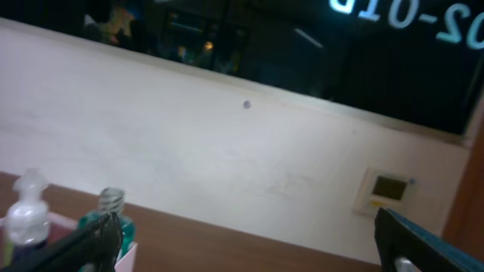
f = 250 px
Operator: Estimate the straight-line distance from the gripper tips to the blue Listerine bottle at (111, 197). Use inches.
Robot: My estimate: 11.8 in.
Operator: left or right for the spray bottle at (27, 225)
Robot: From what I can see, left.
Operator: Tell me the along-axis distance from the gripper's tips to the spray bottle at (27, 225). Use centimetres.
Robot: 17.1 cm in the pointing direction.
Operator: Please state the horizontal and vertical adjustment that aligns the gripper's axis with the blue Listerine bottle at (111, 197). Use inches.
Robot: It's 7.0 in to the left and 5.7 in down.
